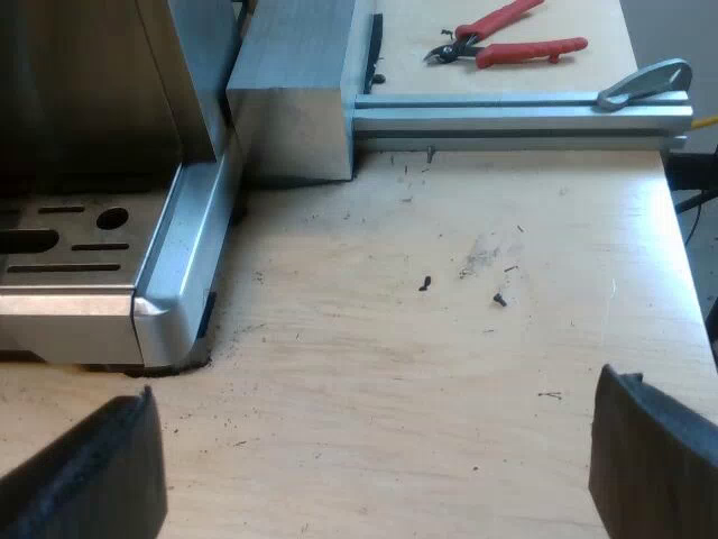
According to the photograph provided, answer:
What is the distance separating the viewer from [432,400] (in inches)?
15.18

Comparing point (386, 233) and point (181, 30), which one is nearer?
point (181, 30)

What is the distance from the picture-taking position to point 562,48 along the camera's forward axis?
58.7 centimetres

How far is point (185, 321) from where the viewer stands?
0.39 meters

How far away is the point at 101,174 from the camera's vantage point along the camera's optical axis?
45.2 cm

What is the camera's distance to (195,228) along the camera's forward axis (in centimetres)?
42.0

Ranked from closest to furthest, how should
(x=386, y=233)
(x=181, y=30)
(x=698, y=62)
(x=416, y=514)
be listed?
(x=416, y=514), (x=181, y=30), (x=386, y=233), (x=698, y=62)

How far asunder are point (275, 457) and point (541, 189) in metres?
0.27

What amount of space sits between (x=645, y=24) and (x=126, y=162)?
46.08 inches

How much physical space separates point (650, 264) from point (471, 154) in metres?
0.16

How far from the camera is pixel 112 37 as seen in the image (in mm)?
394

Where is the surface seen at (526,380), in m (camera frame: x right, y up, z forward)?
(0.089, -0.056, 0.389)

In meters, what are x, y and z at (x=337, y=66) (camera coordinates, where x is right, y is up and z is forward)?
(-0.022, 0.147, 0.472)

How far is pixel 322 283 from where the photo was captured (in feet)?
1.48

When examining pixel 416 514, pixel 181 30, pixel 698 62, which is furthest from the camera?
pixel 698 62

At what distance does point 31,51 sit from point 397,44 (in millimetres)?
336

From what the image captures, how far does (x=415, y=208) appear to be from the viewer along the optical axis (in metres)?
0.49

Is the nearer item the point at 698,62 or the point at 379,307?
the point at 379,307

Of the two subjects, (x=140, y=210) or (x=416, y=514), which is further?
(x=140, y=210)

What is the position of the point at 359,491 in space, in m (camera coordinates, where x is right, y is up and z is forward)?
(-0.005, -0.108, 0.354)

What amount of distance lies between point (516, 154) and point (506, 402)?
0.714ft

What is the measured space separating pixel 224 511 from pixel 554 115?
13.74 inches

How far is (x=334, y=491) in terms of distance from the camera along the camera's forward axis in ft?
1.16
